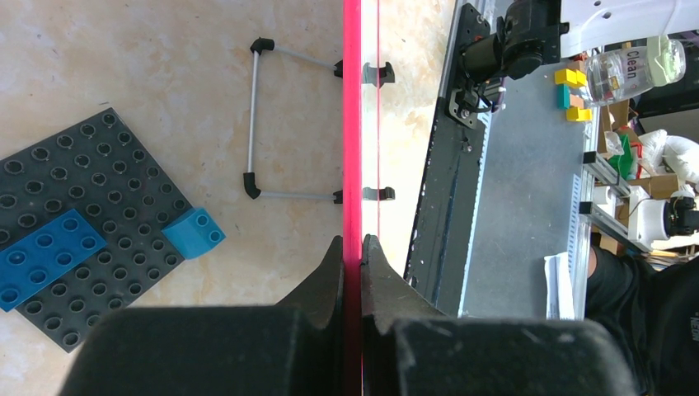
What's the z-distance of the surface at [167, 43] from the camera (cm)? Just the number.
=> 30.3
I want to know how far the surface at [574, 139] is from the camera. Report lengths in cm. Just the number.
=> 81.8
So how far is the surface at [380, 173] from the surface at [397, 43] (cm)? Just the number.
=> 18.2
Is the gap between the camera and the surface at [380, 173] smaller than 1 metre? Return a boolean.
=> True
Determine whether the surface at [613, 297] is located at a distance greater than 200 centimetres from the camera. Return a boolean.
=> False
